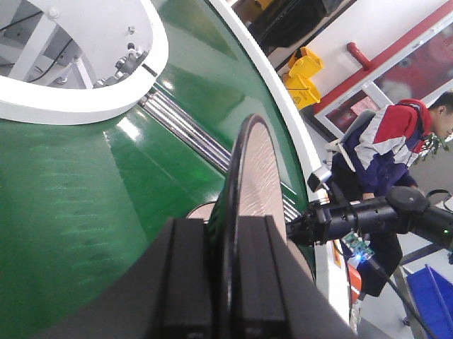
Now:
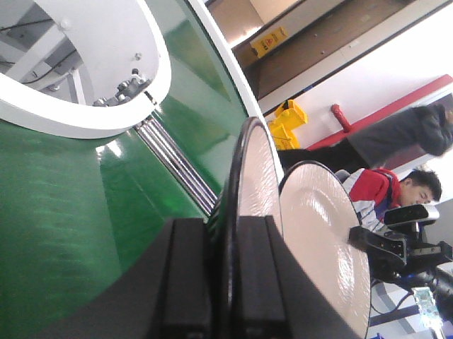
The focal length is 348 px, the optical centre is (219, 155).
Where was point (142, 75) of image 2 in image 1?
[138, 49]
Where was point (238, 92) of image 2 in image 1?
[245, 49]
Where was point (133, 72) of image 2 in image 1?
[129, 47]
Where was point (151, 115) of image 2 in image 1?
[153, 87]
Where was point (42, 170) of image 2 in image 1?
[52, 162]
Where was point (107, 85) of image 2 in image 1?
[107, 65]
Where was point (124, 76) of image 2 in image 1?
[121, 53]
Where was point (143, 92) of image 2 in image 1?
[141, 65]
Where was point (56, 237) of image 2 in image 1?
[78, 224]
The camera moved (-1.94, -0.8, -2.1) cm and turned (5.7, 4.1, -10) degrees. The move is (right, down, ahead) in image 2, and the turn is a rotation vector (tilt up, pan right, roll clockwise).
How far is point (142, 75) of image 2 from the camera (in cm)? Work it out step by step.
Match in image 1: (138, 49)
Lens distortion: small
Corrected for the turn = (138, 49) rotated by (-5.7, -4.1, 10) degrees = (131, 70)
Shift in x = 131 - 142 = -11 px
Pixels from centre = 131 - 219 = -88 px
Depth = (focal length · move right - pixels from centre · move ahead) / shift = (348 · (-1.94) - (-88) · (-2.1)) / (-11) = (-675.12 - 184.8) / (-11) = -859.92 / (-11) = 78.2 cm
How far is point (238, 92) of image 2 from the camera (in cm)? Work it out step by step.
Match in image 1: (245, 49)
Lens distortion: small
Corrected for the turn = (245, 49) rotated by (-5.7, -4.1, 10) degrees = (234, 90)
Shift in x = 234 - 238 = -4 px, too small to triangulate
Depth by eye ≈ 131.6 cm
